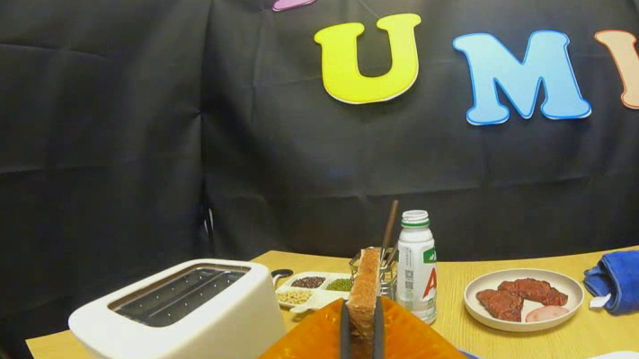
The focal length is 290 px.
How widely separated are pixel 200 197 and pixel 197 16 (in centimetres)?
83.6

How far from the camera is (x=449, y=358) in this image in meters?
0.074

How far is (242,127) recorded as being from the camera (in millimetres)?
927

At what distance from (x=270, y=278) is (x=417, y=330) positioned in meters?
0.215

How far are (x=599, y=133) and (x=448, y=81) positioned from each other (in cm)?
45.9

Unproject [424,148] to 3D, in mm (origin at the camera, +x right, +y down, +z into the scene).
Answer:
(265, -92, 710)

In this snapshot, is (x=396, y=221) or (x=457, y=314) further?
(x=396, y=221)

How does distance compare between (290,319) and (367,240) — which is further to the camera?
(367,240)

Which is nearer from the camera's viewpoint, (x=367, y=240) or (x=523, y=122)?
(x=523, y=122)

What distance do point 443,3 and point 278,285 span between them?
0.976 m

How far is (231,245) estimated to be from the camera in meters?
0.981

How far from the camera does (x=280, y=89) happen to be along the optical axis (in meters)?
0.875

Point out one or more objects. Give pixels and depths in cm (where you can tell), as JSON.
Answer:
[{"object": "white bottle", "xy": [416, 265], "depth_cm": 36.9}, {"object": "orange mat", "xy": [315, 348]}, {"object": "white toaster", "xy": [181, 326], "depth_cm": 16.2}]

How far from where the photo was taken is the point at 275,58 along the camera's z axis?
0.890 meters

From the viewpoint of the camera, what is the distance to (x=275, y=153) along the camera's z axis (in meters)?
0.879

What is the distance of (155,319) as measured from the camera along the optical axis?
0.575ft

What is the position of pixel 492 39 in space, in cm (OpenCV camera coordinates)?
(45.5, -45.2, 61.7)

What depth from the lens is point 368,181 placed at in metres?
0.769
